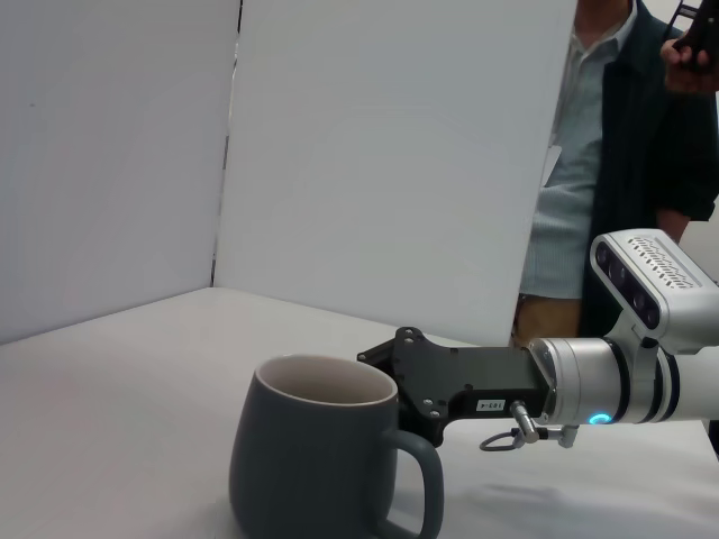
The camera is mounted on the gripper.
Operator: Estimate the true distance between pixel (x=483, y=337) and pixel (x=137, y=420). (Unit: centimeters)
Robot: 47.7 cm
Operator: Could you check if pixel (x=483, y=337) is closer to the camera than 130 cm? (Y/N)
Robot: Y.
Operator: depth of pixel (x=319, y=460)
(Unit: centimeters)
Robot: It's 34.1 cm away.
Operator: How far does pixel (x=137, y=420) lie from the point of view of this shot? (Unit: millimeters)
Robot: 506 mm, roughly.
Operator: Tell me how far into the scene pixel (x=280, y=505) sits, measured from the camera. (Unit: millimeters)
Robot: It's roughly 345 mm from the lens.
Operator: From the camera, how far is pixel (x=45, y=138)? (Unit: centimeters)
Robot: It's about 61.8 cm away.
